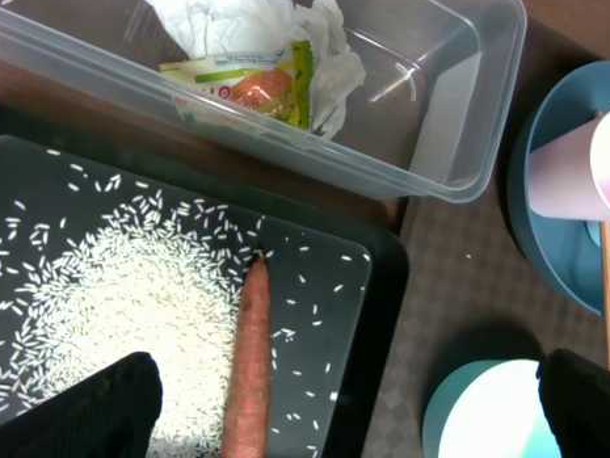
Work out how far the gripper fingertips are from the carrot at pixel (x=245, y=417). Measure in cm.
18.4 cm
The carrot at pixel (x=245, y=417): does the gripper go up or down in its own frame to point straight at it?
Down
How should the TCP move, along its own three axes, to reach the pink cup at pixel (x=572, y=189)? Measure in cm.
Right 15.2 cm, down 3.3 cm, forward 19.5 cm
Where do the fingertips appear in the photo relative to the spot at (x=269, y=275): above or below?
Below
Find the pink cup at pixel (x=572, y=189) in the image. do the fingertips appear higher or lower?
Lower
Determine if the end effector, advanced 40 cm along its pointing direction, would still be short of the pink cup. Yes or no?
No
